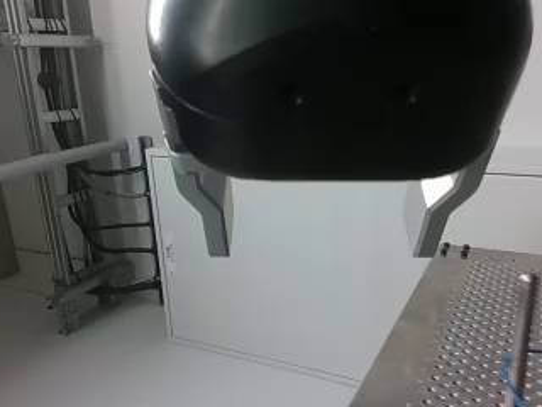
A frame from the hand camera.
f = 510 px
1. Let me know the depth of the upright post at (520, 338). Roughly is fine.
About 0.4 m
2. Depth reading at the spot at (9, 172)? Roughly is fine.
About 1.7 m
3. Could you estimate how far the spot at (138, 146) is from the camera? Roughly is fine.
About 2.0 m
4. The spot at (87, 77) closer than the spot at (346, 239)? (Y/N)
N
